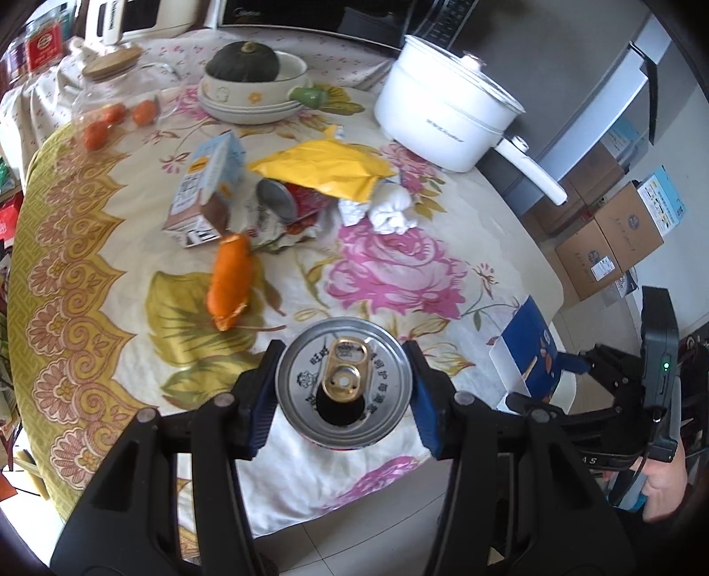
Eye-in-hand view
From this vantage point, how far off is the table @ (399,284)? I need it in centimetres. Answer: 27.1 cm
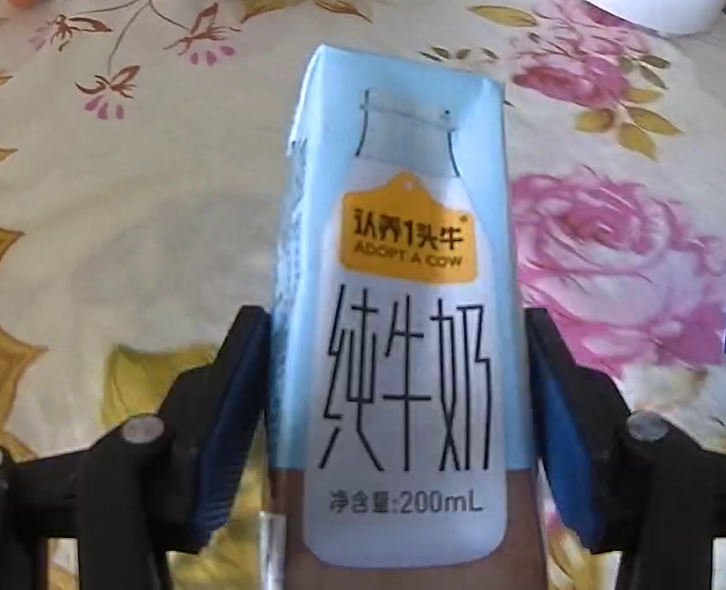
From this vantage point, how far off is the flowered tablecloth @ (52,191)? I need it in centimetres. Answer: 24.8 cm
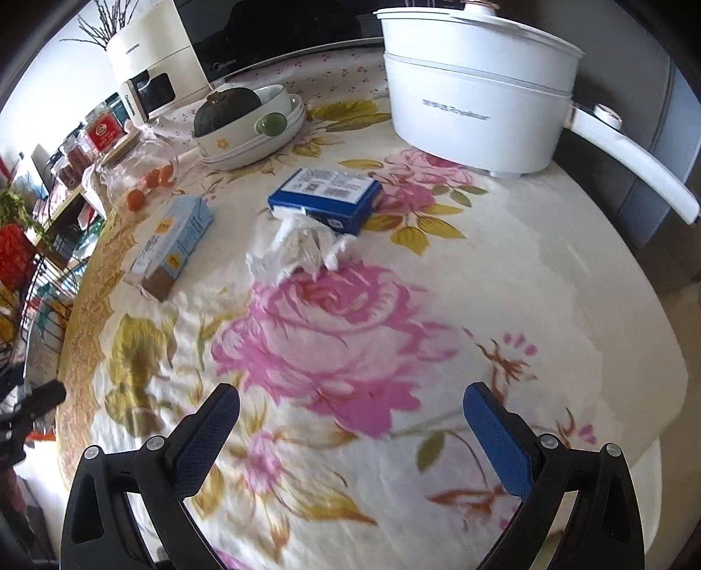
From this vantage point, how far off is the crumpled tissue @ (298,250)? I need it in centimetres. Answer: 19.1 cm
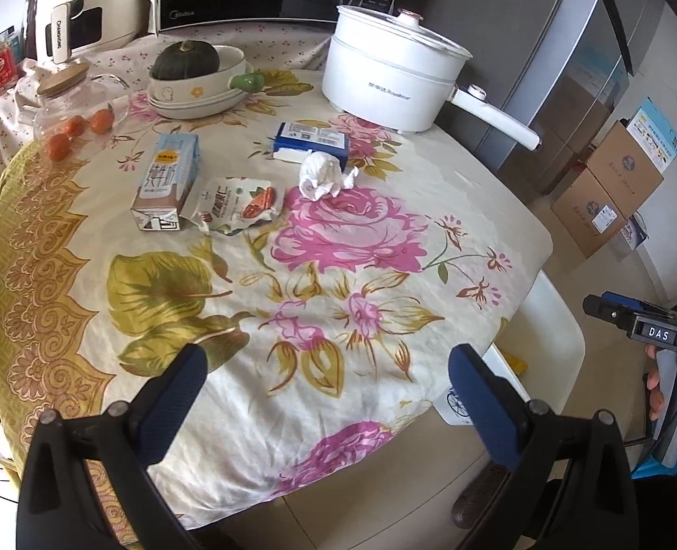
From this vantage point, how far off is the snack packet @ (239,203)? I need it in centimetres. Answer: 27.2 cm
